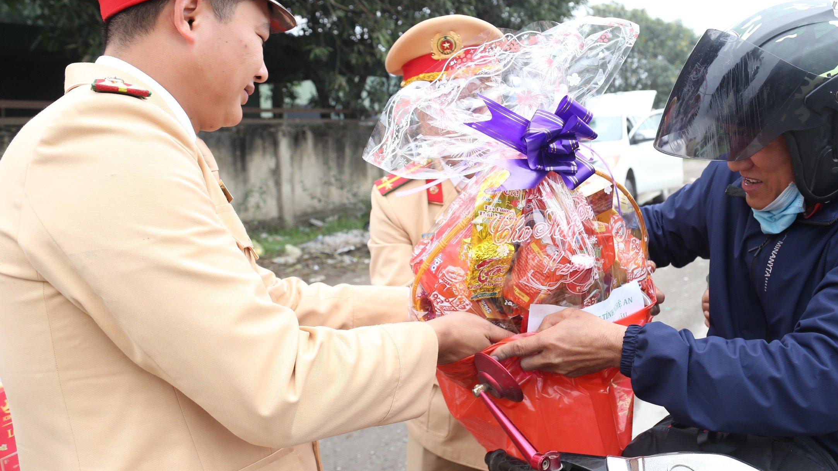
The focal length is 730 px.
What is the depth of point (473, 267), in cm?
106.6
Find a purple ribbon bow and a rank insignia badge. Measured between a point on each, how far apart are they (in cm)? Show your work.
Purple ribbon bow: at (541, 142), depth ≈ 106.5 cm
Rank insignia badge: at (119, 88), depth ≈ 87.6 cm
Offset in the image plane ≈ 52.0 cm
Depth offset = 106.5 − 87.6 = 18.9 cm
Total distance = √(offset in the image plane² + depth offset²) = √(52.0² + 18.9²) = 55.3 cm
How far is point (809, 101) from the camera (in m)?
1.041
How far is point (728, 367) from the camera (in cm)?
93.8
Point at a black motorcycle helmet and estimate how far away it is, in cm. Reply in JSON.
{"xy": [784, 95], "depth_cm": 105.3}
